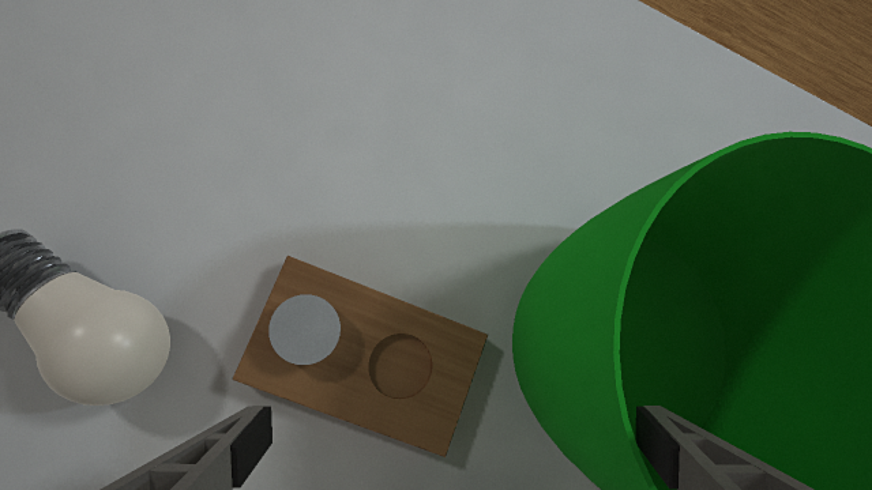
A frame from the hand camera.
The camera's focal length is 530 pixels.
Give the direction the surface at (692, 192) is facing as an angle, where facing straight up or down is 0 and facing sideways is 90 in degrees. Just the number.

86

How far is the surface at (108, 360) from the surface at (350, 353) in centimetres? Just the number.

9

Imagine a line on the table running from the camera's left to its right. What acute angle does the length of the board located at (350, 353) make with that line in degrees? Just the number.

21

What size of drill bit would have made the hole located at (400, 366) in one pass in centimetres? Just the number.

3

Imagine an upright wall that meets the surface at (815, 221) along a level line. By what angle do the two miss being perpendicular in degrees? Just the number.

88

